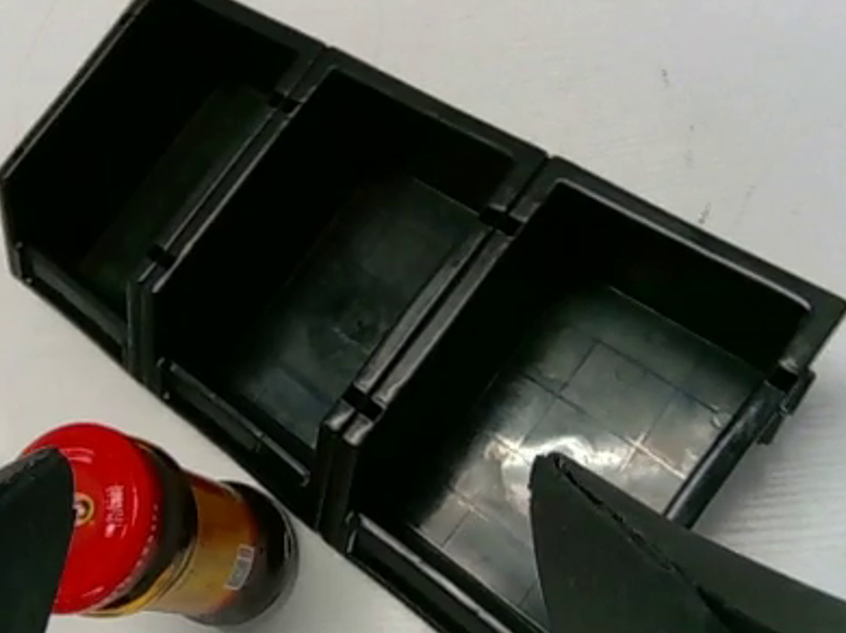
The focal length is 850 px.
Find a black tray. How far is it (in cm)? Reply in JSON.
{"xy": [339, 341], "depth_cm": 42.5}
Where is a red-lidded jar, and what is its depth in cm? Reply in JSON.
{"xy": [165, 540], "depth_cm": 29.1}
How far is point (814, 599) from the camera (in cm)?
8.5
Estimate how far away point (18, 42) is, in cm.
57.8
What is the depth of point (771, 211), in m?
0.375
